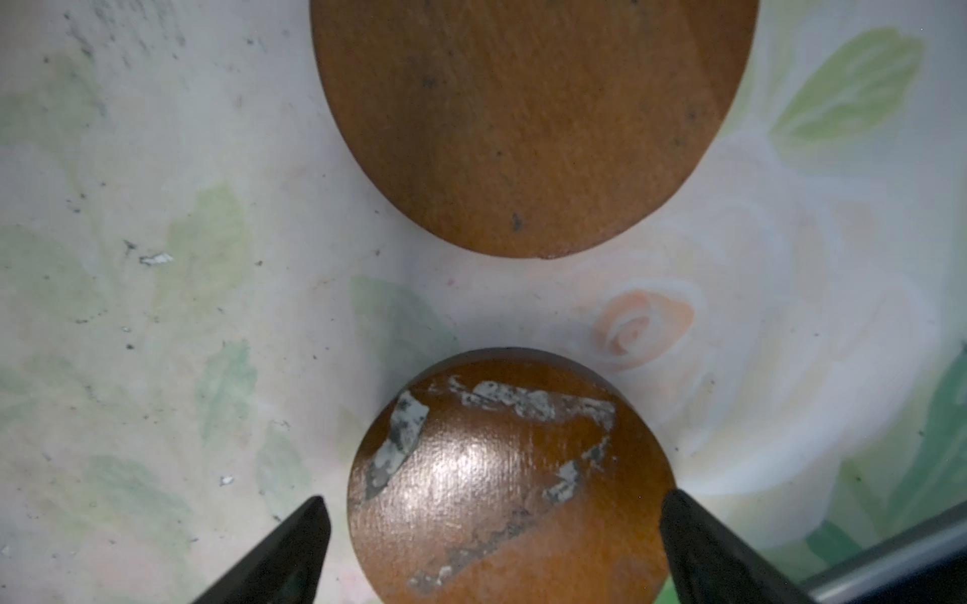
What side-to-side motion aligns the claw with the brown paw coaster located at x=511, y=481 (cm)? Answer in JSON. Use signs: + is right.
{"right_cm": 0.8}

